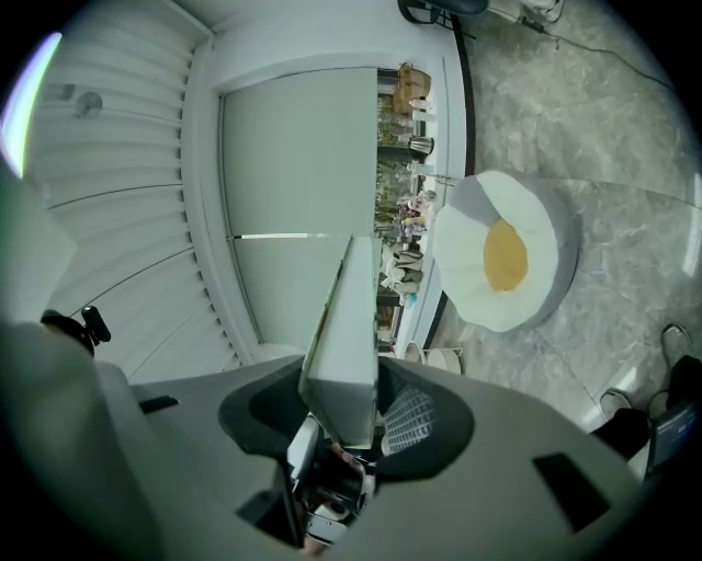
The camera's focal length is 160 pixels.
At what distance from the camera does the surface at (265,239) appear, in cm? 174.5 centimetres
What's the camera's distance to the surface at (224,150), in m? 1.304 metres
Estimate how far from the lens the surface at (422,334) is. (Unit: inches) 76.0 inches
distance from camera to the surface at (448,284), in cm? 113.3 centimetres
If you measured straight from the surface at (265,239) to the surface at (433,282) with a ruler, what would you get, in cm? 189.7 centimetres
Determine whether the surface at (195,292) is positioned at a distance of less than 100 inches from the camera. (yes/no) yes
